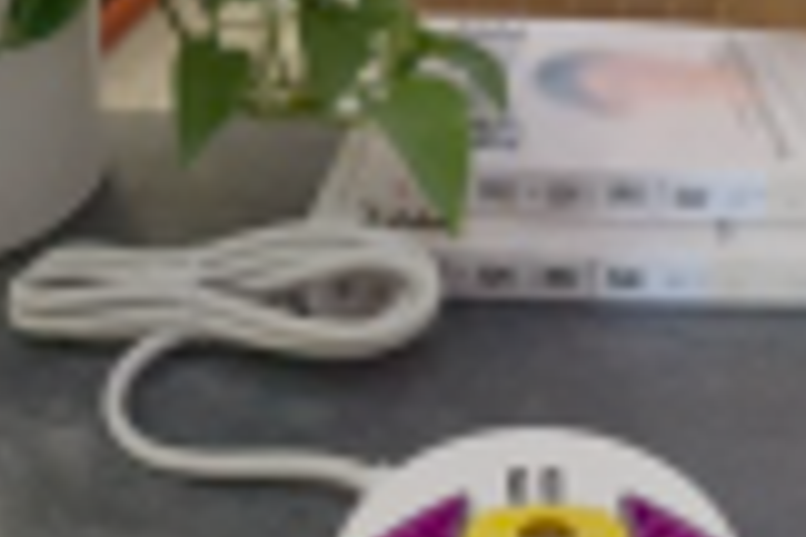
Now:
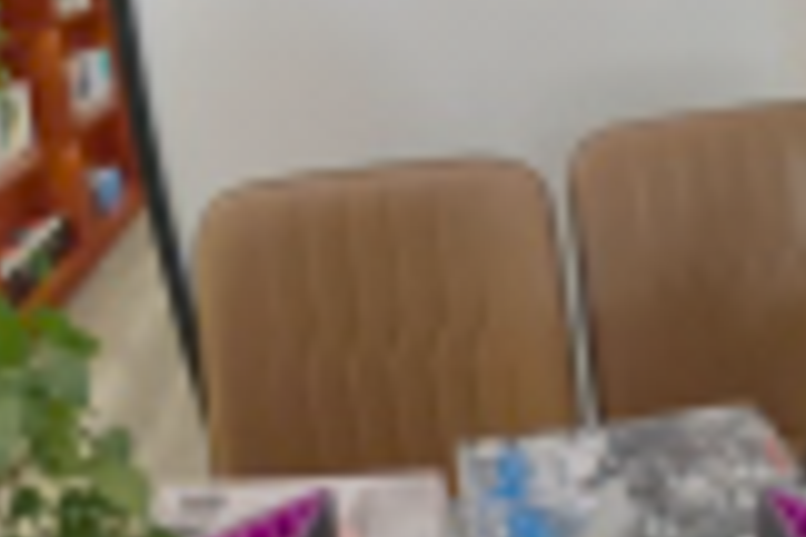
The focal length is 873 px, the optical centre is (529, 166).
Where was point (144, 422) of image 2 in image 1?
hidden
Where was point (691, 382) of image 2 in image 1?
out of view
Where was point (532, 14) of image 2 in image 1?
out of view
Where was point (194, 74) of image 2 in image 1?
out of view
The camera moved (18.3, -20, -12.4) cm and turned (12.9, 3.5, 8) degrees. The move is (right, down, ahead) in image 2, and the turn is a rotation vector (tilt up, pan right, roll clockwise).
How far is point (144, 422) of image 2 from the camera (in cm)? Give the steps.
In image 1: hidden, so can't triangulate
Estimated depth ≈ 218.2 cm
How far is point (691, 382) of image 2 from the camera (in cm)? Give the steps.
In image 1: out of view, so can't triangulate
Estimated depth ≈ 103.8 cm
